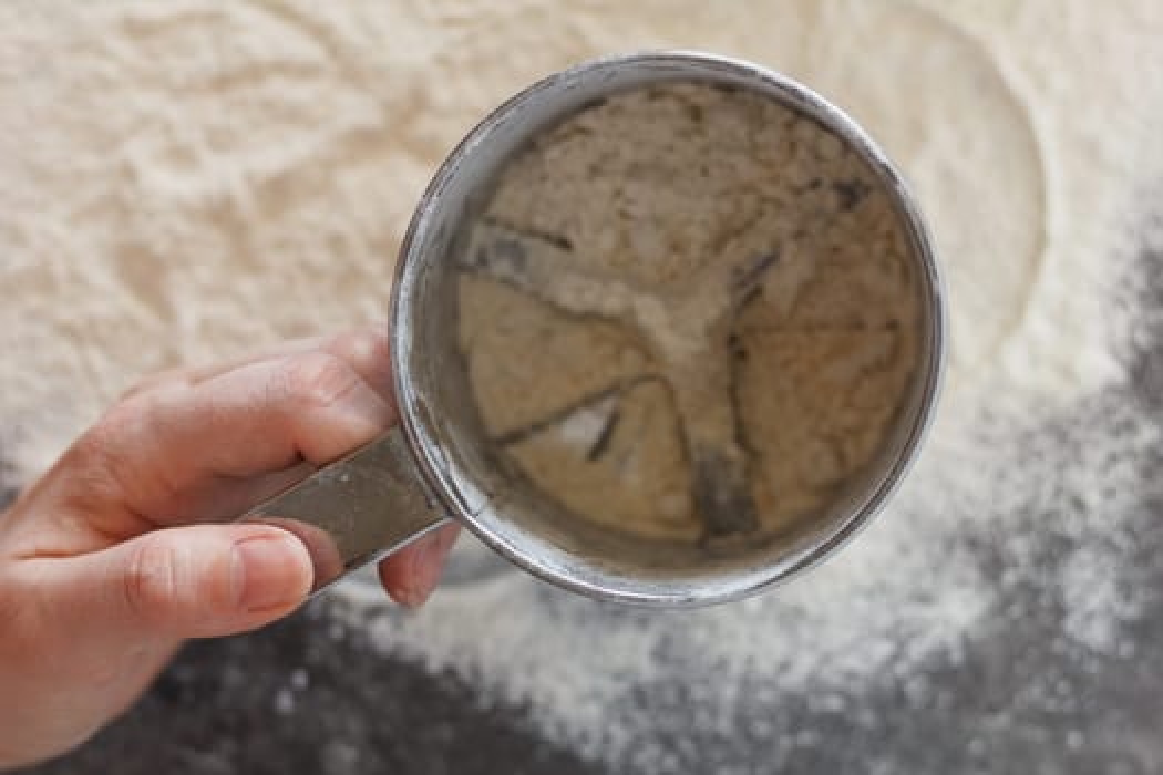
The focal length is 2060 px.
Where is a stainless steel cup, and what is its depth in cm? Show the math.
Pixel: (453, 424)
Edges: (306, 536), (904, 198)
Size in pixels = sqrt((904 - 306)**2 + (536 - 198)**2) = 687 px
Actual size ~ 12.8 cm
Distance = focal length * actual size / size in pixels = 2060 * 12.8 / 687 = 38.4 cm
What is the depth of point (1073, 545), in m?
0.473
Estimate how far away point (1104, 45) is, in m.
0.462
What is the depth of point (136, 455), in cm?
41.2
